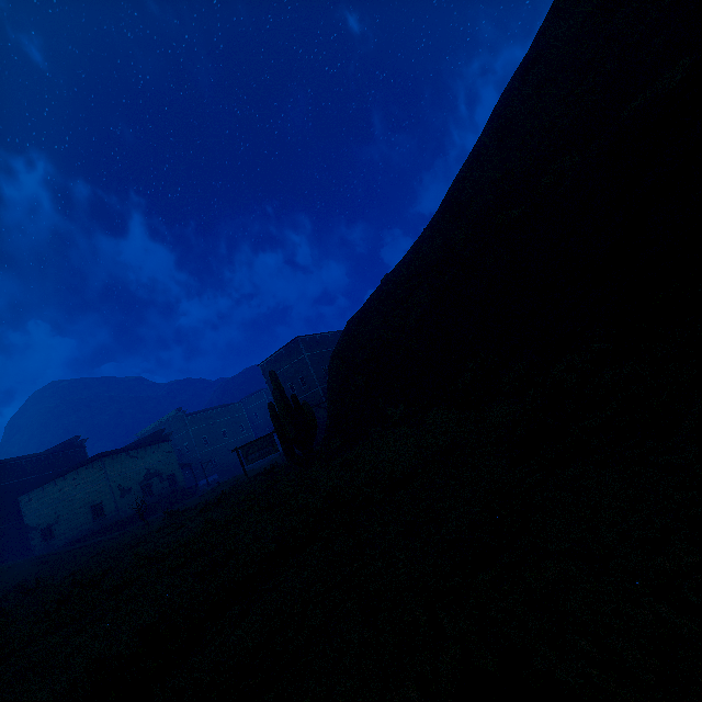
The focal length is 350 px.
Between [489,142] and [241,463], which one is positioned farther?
[241,463]

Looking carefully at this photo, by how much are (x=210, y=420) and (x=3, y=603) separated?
45.0 metres

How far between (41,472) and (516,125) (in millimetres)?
53118

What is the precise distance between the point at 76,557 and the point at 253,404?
58.7 metres

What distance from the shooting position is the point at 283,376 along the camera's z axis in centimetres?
4159

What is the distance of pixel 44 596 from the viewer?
11.2 metres

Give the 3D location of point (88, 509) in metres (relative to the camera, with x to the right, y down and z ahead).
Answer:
(-25.05, 15.11, 33.47)

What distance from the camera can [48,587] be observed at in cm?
1234

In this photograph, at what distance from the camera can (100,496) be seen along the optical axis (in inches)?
1314

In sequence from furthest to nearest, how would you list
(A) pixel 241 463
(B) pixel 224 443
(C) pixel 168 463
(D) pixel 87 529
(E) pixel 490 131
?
(B) pixel 224 443 > (C) pixel 168 463 > (D) pixel 87 529 > (A) pixel 241 463 > (E) pixel 490 131

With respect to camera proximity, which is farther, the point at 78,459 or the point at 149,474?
the point at 78,459

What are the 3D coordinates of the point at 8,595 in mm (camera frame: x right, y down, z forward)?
(-15701, 11179, 16078)

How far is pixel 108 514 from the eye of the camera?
33.1m

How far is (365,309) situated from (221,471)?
164ft

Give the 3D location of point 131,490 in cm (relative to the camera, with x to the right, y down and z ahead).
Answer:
(-2205, 1402, 3519)

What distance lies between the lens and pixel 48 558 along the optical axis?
2245cm

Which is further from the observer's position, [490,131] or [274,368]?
[274,368]

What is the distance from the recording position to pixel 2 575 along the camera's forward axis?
2059 cm

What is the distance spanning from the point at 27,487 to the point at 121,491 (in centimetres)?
1248

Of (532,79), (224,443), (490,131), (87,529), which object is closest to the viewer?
(532,79)

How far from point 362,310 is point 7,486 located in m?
43.0

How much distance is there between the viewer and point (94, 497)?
110 ft

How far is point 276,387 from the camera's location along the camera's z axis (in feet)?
46.3
